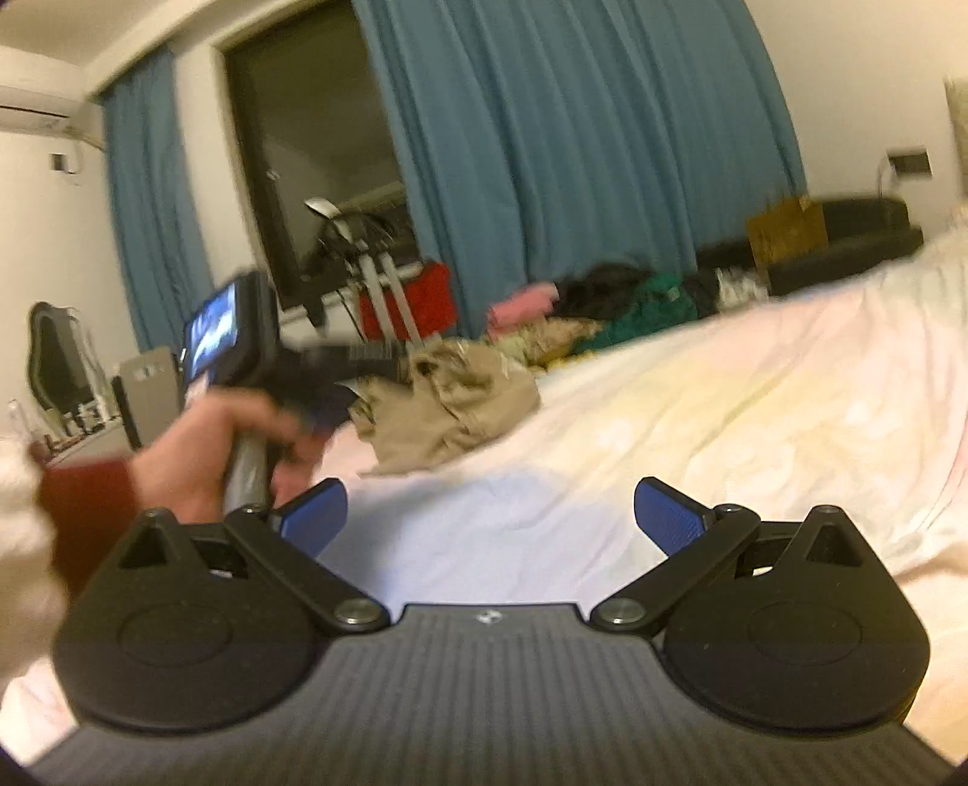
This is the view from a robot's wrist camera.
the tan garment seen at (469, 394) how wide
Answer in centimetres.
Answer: 24.2cm.
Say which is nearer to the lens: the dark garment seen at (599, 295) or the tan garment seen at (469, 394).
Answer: The tan garment.
